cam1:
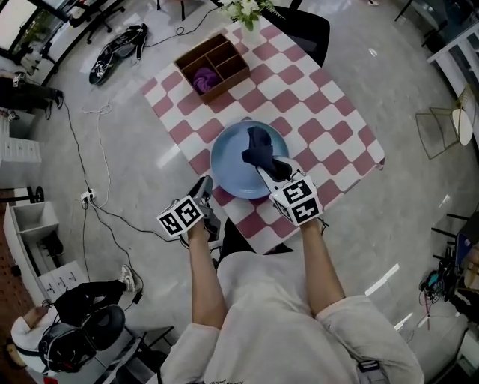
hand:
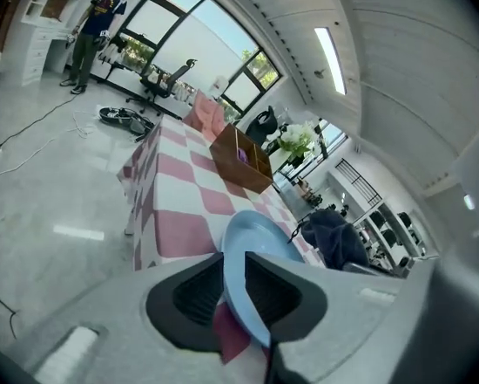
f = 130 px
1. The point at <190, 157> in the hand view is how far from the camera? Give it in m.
0.31
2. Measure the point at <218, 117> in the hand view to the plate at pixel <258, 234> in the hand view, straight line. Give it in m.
2.29
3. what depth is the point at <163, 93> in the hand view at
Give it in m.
1.71
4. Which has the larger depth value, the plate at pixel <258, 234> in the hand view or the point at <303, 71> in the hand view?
point at <303, 71> in the hand view
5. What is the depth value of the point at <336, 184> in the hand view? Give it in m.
4.47
